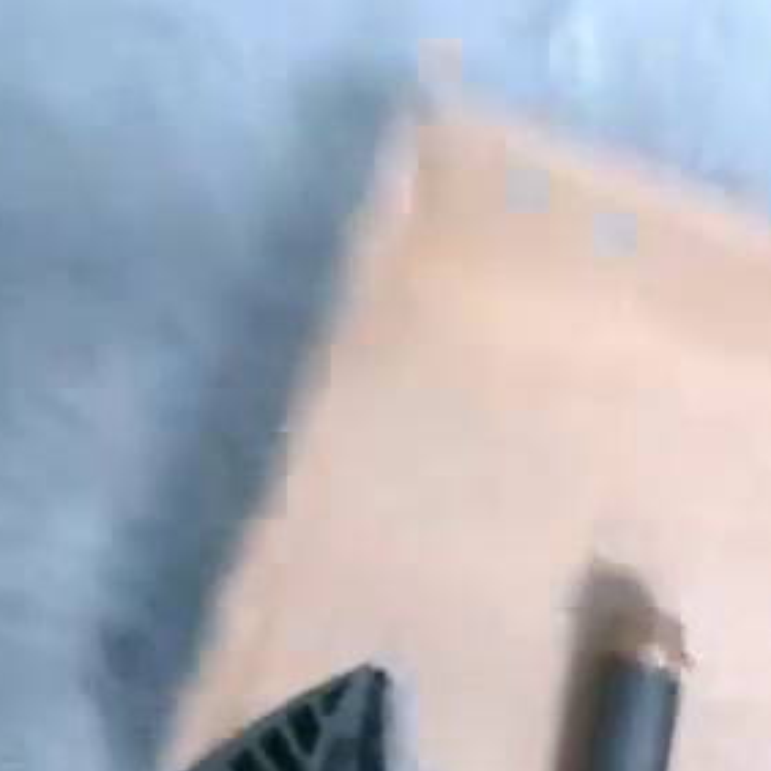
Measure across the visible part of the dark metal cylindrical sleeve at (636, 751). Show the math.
True size ≈ 1.5 cm
Opposite edges: (591, 747), (667, 755)
Size in the image = √((667 - 591)² + (755 - 747)²) = 76 px
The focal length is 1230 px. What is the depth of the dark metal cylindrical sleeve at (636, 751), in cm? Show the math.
Depth = focal length × true size / size in the image = 1230 × 1.5 / 76 = 24.3 cm
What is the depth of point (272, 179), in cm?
27.2
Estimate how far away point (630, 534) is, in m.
0.27
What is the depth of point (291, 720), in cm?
11.3
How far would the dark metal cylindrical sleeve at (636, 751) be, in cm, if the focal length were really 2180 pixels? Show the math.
Depth = focal length × true size / size in the image = 2180 × 1.5 / 76 = 43.0 cm
